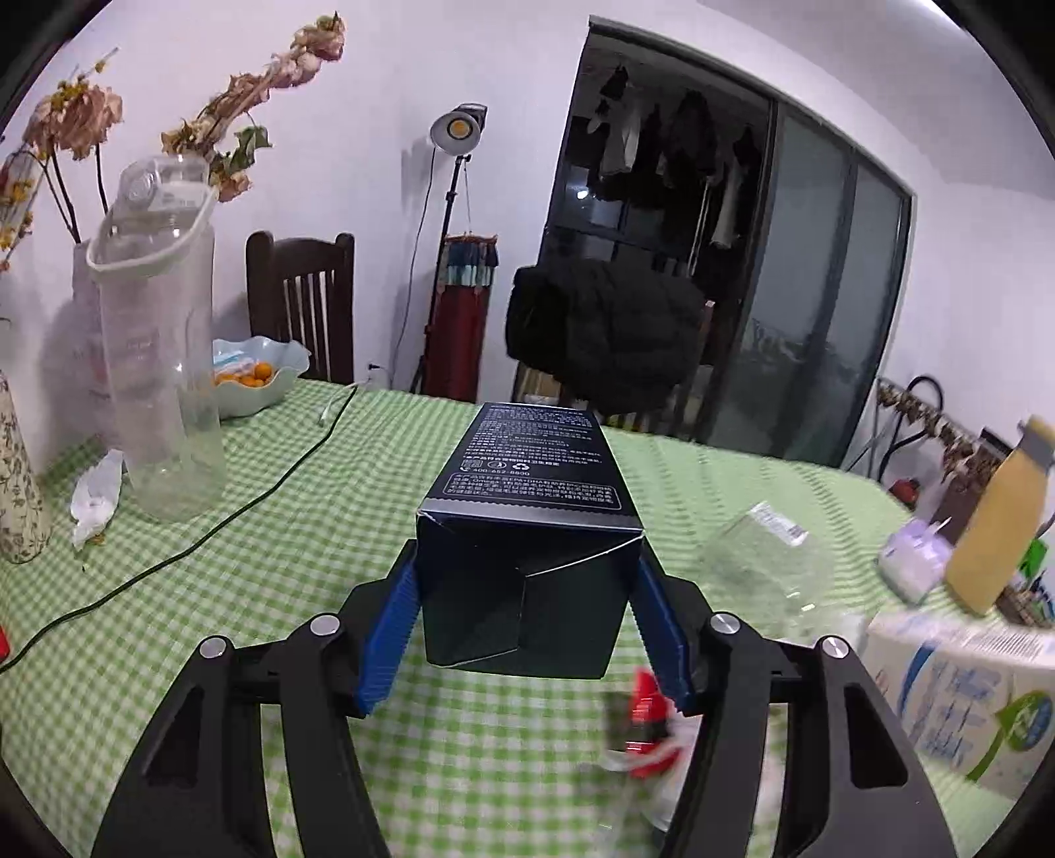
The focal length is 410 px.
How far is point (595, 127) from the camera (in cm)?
239.2
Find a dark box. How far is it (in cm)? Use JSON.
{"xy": [529, 528], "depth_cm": 10.0}
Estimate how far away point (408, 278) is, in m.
1.519
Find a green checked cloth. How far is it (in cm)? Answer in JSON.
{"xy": [474, 763], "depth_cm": 16.4}
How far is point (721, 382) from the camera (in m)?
2.020
